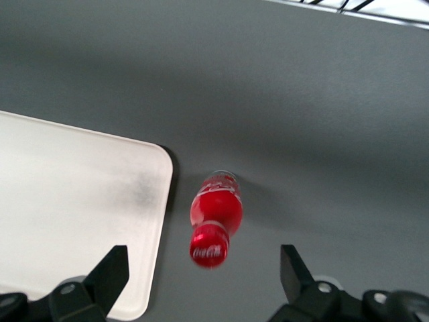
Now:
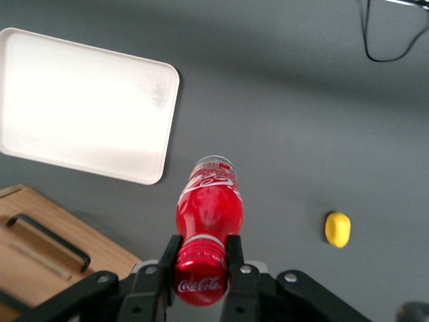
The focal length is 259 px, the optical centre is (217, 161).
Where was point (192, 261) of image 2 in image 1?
moved
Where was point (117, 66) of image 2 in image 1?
[80, 146]
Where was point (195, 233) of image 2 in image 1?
moved
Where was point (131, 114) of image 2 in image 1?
[101, 216]
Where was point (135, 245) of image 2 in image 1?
out of view
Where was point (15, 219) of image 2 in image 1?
out of view
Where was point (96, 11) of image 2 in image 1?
[49, 67]
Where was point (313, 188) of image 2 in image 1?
out of view
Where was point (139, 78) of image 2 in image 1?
[113, 164]
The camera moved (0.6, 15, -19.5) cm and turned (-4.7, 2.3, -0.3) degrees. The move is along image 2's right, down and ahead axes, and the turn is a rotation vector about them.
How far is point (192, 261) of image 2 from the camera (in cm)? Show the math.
Same point in image 1: it moved, so can't triangulate
Estimated depth ~ 11.8 cm
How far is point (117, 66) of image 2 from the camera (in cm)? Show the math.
Same point in image 1: (80, 146)
Lens distortion: small
Without the rotation = (80, 146) rotated by (4.7, -2.3, 0.3) degrees = (65, 123)
Disparity in y = 123 - 66 = 57 px
Pixels from centre = 123 - 161 = -38 px
Depth = (focal length * move down - pixels from centre * move ahead) / disparity = (259 * 15 - (-38) * (-19.5)) / 57 = (3885 - 741) / 57 = 3144 / 57 = 55.2 cm
